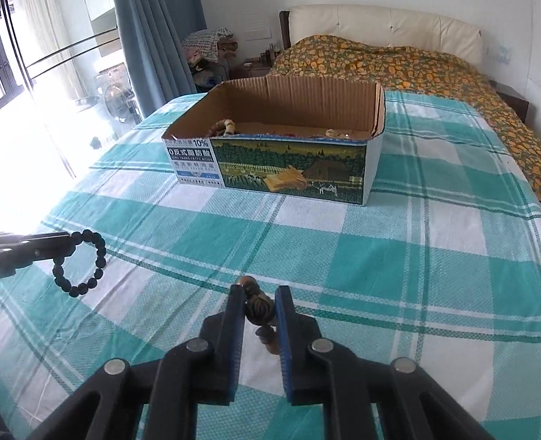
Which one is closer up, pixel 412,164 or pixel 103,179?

Pixel 412,164.

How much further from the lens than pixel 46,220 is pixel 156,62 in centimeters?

Roughly 110.5 centimetres.

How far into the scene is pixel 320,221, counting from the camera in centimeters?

Roughly 30.1 centimetres.

